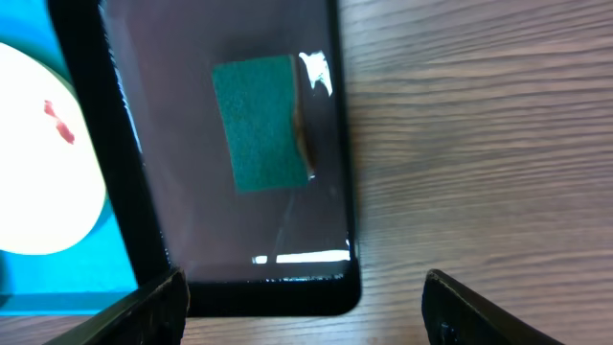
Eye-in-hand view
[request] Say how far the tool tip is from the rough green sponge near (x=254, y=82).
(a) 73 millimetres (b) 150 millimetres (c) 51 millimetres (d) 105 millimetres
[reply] b
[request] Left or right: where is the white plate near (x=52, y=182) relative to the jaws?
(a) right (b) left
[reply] b
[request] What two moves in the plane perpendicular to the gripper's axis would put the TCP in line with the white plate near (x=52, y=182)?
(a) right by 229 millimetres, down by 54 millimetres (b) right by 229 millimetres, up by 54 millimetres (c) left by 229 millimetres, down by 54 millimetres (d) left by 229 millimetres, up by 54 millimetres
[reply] c
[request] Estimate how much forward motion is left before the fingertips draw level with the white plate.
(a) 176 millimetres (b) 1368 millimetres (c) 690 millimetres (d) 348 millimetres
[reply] a
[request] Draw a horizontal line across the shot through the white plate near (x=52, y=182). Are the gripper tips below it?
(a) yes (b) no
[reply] a
